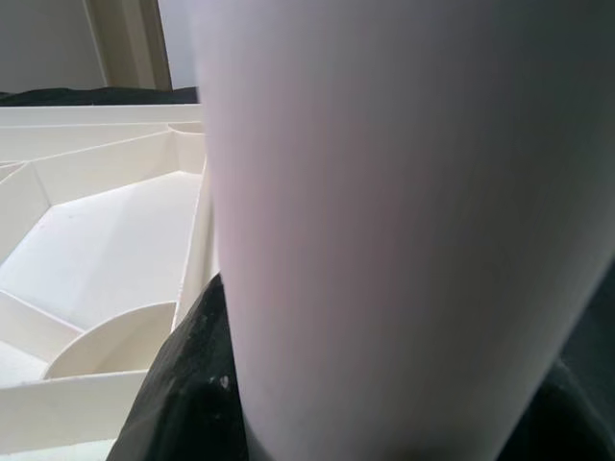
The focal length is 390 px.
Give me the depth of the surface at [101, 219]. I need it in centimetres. about 21.9 cm
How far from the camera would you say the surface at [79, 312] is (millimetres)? about 148 mm
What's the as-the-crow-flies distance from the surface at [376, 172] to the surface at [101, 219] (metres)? about 0.216 m
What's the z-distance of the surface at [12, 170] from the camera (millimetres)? about 228 mm
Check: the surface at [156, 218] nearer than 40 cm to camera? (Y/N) Y
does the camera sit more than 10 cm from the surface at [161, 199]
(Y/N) Y
